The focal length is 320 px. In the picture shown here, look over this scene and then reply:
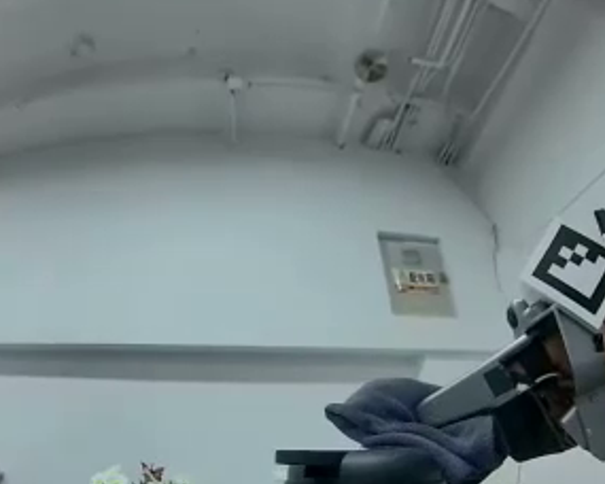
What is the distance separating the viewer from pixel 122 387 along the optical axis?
137.3 centimetres

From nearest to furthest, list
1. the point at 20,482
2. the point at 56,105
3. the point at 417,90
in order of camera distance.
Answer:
1. the point at 20,482
2. the point at 56,105
3. the point at 417,90

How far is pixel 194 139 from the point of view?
2.377m

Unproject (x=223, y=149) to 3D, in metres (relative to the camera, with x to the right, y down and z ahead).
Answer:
(-0.538, -0.683, 2.362)

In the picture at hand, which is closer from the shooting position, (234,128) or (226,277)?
(226,277)

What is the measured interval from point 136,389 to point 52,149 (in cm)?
202.1

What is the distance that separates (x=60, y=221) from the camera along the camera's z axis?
69.34 inches

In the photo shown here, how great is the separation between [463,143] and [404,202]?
2.850 ft

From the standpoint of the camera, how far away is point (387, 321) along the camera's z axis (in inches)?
73.15

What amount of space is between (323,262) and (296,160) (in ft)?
2.817

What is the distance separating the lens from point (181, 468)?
3.985ft

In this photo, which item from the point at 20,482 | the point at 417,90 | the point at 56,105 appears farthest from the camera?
the point at 417,90

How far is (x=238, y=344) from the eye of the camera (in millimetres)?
1562

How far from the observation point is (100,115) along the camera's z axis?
6.949 ft

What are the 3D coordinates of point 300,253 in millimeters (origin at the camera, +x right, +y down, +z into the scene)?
(-11, 67, 1973)

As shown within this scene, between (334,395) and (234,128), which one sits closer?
(334,395)

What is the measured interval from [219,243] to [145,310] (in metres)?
0.596

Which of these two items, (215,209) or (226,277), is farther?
(215,209)

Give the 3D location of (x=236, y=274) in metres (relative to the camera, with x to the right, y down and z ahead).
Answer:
(-0.365, 0.175, 1.795)

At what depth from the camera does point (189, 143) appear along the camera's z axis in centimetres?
234.4

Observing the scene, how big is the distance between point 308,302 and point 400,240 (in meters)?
0.826

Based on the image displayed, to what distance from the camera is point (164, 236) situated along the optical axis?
1.840m

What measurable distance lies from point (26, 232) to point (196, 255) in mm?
1177
